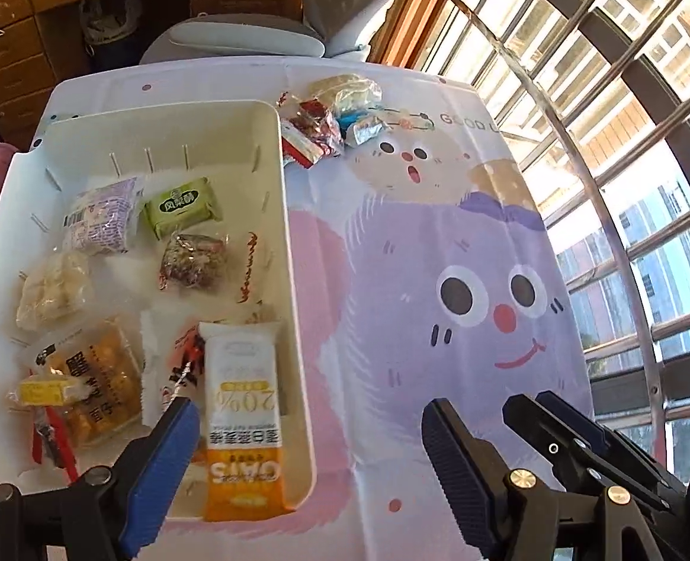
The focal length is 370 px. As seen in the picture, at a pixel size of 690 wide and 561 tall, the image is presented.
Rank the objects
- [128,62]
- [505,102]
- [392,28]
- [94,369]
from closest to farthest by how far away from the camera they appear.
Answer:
[94,369] < [505,102] < [392,28] < [128,62]

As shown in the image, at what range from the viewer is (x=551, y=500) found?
64 mm

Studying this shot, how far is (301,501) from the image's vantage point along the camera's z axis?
0.181m

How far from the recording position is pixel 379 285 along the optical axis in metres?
0.347

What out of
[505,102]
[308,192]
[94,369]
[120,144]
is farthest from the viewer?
[505,102]

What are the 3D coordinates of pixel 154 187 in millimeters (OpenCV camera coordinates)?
(-188, -97, 322)

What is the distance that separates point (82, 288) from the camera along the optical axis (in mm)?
230

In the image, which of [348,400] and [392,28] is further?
[392,28]

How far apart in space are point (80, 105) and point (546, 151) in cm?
71.7

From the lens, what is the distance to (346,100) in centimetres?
39.1

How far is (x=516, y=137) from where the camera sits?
0.609 meters

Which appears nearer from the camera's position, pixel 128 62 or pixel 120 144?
pixel 120 144

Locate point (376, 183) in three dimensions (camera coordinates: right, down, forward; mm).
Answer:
(36, -107, 394)

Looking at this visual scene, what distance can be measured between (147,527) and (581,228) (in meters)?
0.634

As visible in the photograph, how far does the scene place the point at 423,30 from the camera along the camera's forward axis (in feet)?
2.545

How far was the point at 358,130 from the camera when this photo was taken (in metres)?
0.388

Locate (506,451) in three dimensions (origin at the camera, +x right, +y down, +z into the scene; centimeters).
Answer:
(17.0, 17.0, 31.9)

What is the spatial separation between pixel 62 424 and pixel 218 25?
0.538m

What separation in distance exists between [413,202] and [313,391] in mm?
232

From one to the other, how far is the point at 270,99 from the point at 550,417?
431mm

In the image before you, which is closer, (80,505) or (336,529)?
(80,505)

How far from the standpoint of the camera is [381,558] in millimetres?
253

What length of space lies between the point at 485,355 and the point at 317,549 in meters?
0.246
